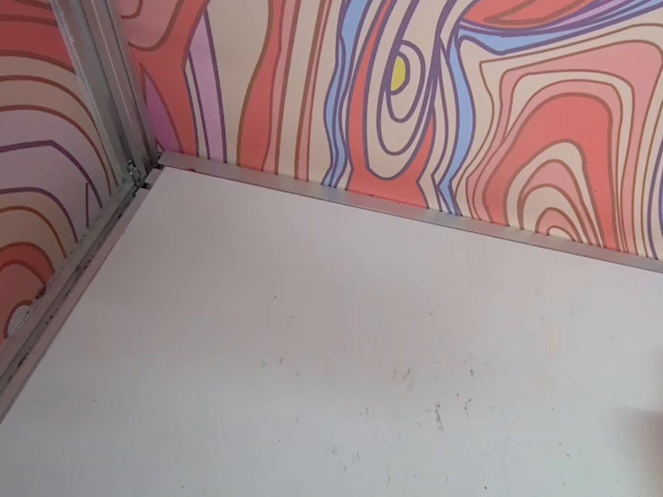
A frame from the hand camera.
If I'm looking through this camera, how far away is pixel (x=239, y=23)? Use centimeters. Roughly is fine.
47 centimeters
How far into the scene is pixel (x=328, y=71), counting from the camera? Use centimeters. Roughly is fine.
48 centimeters
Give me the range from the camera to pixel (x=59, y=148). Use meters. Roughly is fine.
0.50 meters
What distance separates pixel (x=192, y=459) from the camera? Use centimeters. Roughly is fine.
36 centimeters
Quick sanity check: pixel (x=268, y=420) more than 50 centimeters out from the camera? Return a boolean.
false
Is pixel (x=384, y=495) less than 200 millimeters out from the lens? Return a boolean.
false
